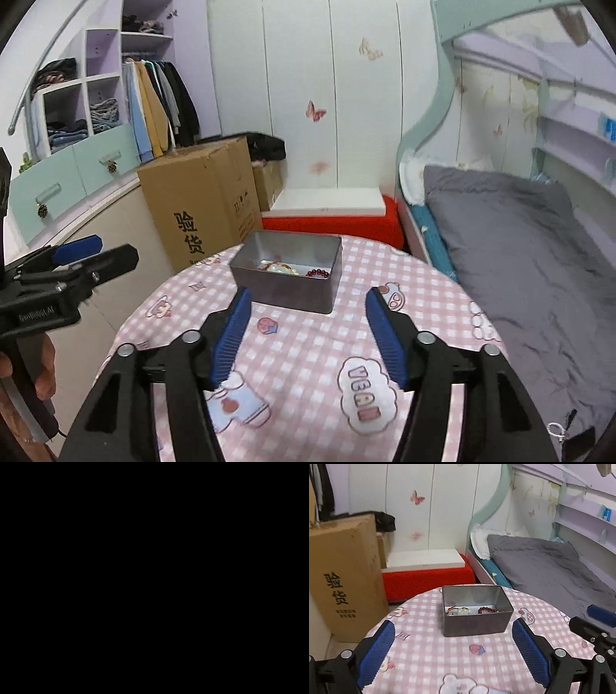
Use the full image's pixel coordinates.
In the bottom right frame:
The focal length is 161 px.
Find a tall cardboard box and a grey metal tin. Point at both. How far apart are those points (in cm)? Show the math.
Tall cardboard box: pixel (341, 583), depth ≈ 71.3 cm
Grey metal tin: pixel (475, 624), depth ≈ 30.7 cm
Offset in the image plane ≈ 65.7 cm
Depth offset = 71.3 − 30.7 = 40.6 cm
Total distance = √(offset in the image plane² + depth offset²) = √(65.7² + 40.6²) = 77.2 cm
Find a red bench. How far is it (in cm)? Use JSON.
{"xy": [426, 578], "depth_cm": 124.0}
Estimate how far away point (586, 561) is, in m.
1.30
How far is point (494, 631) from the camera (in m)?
0.33
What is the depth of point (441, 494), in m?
1.26
